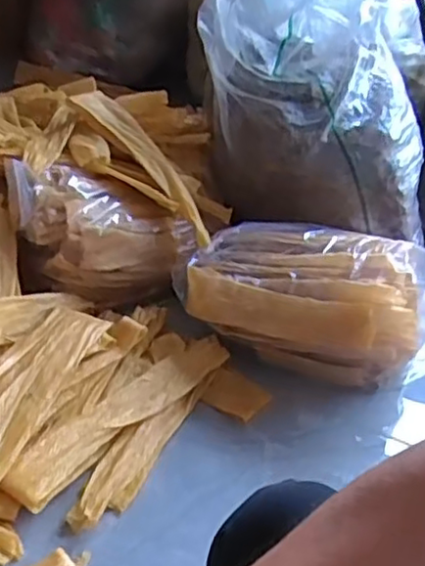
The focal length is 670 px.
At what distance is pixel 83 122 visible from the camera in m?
1.200

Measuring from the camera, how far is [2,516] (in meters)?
0.841

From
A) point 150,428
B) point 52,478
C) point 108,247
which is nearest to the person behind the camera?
point 52,478

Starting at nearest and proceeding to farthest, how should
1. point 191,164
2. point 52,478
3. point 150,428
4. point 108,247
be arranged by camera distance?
point 52,478
point 150,428
point 108,247
point 191,164

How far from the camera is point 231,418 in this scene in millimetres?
1035

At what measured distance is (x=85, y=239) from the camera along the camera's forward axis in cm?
109.2

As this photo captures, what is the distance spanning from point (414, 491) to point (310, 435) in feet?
2.220

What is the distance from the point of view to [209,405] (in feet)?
3.437

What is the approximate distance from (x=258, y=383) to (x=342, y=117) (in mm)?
471

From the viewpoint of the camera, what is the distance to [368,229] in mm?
1203

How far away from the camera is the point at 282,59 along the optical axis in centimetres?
119.3

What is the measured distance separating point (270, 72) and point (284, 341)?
48.8 cm

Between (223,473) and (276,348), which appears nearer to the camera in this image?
(223,473)

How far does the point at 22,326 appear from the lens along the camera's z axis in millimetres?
1051

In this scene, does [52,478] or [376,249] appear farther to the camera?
[376,249]

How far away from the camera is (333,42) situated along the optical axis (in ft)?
3.871

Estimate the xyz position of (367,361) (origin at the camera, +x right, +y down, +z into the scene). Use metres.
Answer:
(0.237, 0.119, 1.008)

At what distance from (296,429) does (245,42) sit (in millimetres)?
691

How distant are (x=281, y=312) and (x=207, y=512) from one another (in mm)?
314

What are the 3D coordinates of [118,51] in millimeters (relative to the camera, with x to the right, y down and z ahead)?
(-253, -625, 1831)

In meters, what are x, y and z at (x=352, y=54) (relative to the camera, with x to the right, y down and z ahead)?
(0.257, -0.422, 1.222)

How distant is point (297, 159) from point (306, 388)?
390 millimetres

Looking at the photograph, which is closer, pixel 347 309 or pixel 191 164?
pixel 347 309
